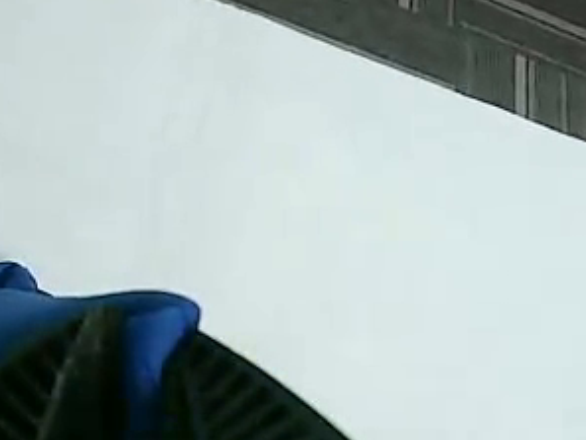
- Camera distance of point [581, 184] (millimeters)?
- 487mm from the camera.
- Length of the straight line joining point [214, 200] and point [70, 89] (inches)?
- Around 3.2in.
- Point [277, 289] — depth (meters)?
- Approximately 0.391m.
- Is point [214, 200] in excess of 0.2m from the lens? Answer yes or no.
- Yes.
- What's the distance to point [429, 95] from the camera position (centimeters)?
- Point [429, 95] sits about 46.6cm away.
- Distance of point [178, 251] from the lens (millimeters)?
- Point [178, 251] sits about 377mm away.
